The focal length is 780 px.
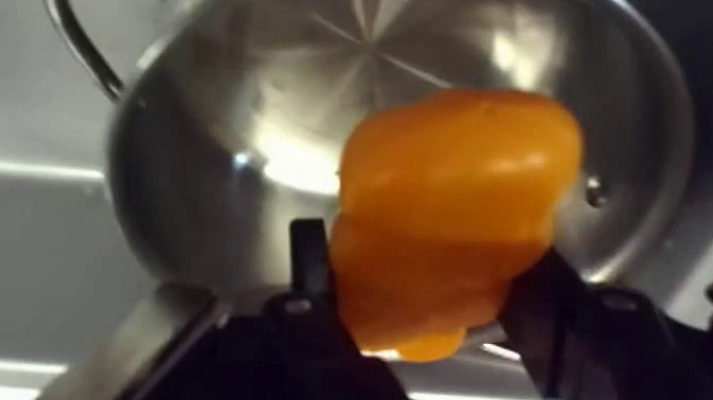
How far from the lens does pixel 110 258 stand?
0.798ft

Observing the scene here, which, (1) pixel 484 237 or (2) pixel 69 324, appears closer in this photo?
(1) pixel 484 237

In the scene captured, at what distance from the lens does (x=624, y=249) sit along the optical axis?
191mm

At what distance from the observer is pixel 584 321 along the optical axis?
0.428ft

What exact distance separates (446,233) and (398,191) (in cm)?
1.3

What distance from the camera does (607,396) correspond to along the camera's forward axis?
11.0cm

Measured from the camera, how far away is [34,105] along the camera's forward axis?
0.785ft

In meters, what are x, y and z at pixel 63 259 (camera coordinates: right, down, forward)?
(-0.094, 0.019, 0.241)

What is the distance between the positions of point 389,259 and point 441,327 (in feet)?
0.073

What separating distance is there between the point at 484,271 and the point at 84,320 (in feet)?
0.452

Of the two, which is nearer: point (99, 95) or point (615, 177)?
point (615, 177)

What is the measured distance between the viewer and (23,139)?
248 mm

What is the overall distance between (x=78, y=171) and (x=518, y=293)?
16.4 cm

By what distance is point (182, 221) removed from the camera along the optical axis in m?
0.191

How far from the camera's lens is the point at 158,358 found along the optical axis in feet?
0.350

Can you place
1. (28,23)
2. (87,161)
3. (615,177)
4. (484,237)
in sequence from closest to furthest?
(484,237) < (615,177) < (28,23) < (87,161)

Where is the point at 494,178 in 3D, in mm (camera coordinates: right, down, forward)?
(23, -4, 131)

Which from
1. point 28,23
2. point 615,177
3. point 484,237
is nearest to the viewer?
point 484,237

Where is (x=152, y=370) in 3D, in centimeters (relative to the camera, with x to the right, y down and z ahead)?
(-2.8, 2.3, 10.3)

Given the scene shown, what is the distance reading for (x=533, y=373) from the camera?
0.499ft

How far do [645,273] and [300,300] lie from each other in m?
0.111

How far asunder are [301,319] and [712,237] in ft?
0.353

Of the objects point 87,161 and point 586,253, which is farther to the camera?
point 87,161
